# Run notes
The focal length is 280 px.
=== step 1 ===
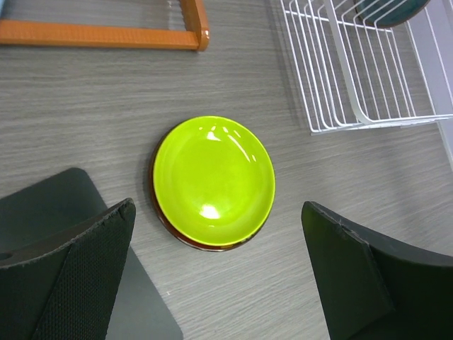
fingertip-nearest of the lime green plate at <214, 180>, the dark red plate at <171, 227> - the dark red plate
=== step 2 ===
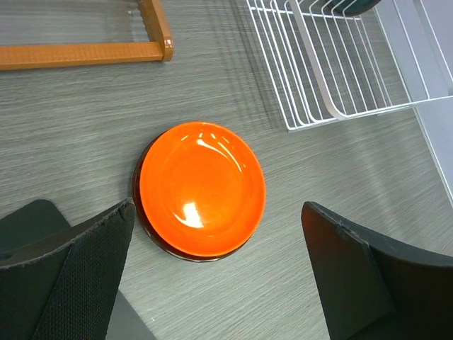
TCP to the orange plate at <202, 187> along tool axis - 111 mm
